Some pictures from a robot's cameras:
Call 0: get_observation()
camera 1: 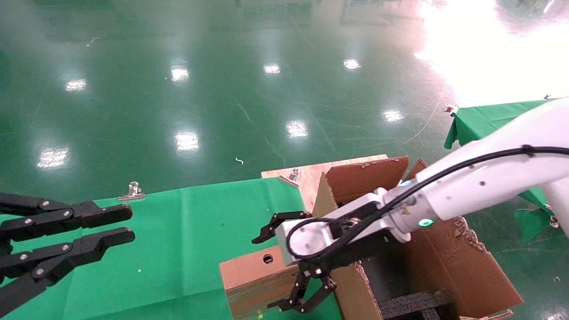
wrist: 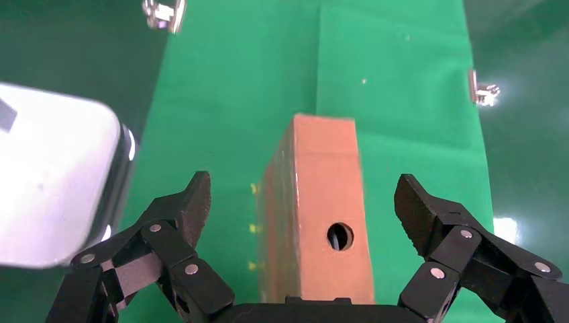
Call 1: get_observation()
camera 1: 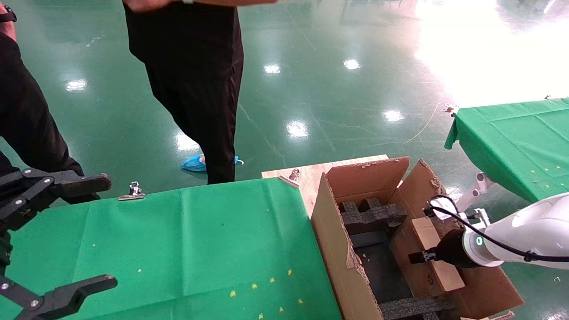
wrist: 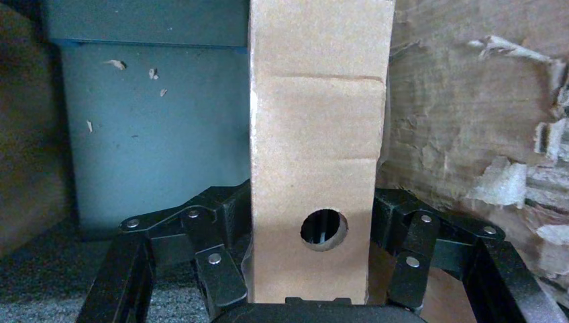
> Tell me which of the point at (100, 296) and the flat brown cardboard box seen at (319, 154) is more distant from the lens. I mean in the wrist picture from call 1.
The flat brown cardboard box seen at (319, 154)
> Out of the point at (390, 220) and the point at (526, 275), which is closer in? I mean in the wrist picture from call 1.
The point at (526, 275)
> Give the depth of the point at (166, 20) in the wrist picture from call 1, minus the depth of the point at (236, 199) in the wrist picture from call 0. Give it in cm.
-21.6 cm
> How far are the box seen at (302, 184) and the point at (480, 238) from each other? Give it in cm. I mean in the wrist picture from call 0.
12.0 cm
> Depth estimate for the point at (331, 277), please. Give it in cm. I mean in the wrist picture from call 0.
19.1 cm
